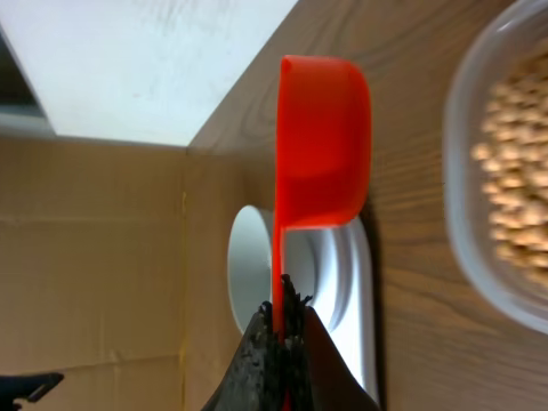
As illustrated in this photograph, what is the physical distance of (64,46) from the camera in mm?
555

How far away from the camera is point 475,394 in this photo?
218mm

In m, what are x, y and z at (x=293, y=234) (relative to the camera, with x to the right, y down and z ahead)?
(0.017, 0.025, 0.315)

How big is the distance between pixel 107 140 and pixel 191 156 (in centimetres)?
24.3

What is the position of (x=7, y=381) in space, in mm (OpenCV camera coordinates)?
(-299, 198, 413)

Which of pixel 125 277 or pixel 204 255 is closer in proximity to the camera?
pixel 204 255

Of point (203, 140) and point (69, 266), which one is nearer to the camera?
point (203, 140)

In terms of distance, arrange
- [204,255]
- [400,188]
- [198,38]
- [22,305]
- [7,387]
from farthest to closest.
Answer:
[22,305] → [204,255] → [198,38] → [7,387] → [400,188]

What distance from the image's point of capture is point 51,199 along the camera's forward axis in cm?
97.4

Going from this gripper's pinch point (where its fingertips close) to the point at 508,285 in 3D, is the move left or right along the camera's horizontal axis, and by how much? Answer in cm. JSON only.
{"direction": "right", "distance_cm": 8.5}

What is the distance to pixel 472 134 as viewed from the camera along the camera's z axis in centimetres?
14.9

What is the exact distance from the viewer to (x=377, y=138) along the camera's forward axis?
30.7 centimetres

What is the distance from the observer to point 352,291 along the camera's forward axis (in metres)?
0.293

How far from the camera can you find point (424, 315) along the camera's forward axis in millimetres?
256

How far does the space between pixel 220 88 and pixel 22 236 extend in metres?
0.662

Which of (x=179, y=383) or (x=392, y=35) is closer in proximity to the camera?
(x=392, y=35)

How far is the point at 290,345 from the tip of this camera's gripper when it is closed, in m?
0.019

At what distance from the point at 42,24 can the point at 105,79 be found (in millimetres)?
165

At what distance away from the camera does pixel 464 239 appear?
146 mm

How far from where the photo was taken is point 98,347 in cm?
97.7

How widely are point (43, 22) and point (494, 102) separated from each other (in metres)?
0.568

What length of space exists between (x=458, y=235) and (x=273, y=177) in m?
0.368

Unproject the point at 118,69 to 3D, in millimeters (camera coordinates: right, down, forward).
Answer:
(-264, -232, 624)

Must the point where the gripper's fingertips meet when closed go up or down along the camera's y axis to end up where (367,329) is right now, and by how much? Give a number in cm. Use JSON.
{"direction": "down", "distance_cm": 6.2}

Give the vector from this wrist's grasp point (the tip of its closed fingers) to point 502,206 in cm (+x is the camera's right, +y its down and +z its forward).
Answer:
(8.9, -3.4, 4.8)

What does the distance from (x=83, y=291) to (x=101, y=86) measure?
1.851 ft

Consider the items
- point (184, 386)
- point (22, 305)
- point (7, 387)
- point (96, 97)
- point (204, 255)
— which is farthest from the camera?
point (184, 386)
